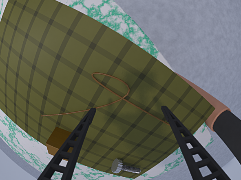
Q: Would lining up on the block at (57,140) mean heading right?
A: No.
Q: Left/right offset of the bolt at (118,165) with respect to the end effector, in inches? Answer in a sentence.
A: The left/right gap between the gripper fingers and the bolt at (118,165) measures 1.1in left.
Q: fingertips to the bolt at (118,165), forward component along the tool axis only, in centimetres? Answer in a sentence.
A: The forward offset of the bolt at (118,165) from the gripper's fingertips along the approach axis is 5.6cm.
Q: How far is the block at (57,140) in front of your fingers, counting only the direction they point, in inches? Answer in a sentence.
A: Along the gripper's pointing direction, the block at (57,140) lies ahead of the fingertips by 1.6in.
